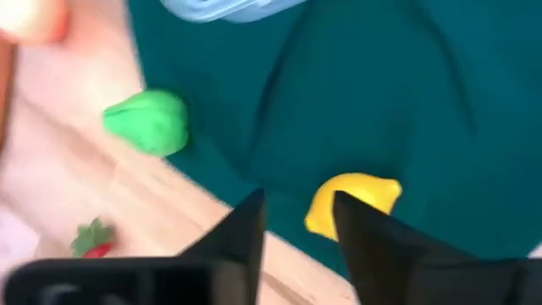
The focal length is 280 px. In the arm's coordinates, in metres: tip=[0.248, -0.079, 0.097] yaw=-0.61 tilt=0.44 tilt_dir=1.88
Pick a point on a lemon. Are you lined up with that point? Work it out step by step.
Lemon: pixel (359, 186)
Going straight down, the gripper lands at: (330, 167)
Gap right in the image: about 0.021 m
Gap up in the image: about -0.007 m
Image right, in the arm's axes = (cos(yaw), sin(yaw)) = (cos(-0.61), sin(-0.61)) = (0.820, -0.573)
Image up, in the arm's axes = (-sin(yaw), cos(yaw)) = (0.573, 0.820)
Move = gap right * image right + gap up * image up = 0.021 * (0.820, -0.573) + (-0.007) * (0.573, 0.820) = (0.013, -0.018) m
Target = tip + move = (0.248, -0.079) + (0.013, -0.018) = (0.261, -0.097) m
Length of the move = sqrt(0.013^2 + (-0.018)^2) = 0.022 m
Lined up (within 0.02 m)? 0.022 >= 0.02, so no
